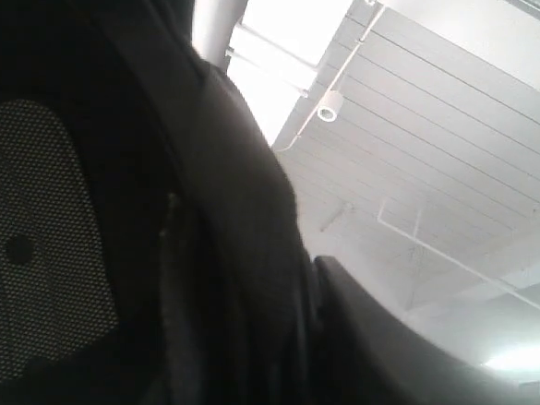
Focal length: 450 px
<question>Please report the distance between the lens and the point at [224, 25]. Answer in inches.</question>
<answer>106.5 inches</answer>
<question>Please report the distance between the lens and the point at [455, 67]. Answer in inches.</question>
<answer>121.1 inches</answer>
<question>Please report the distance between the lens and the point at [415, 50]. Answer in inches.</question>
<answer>122.0 inches</answer>
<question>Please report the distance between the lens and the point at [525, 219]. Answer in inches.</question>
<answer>149.6 inches</answer>
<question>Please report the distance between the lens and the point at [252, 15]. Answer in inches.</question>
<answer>92.5 inches</answer>
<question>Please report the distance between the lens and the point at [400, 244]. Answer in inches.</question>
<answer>189.7 inches</answer>
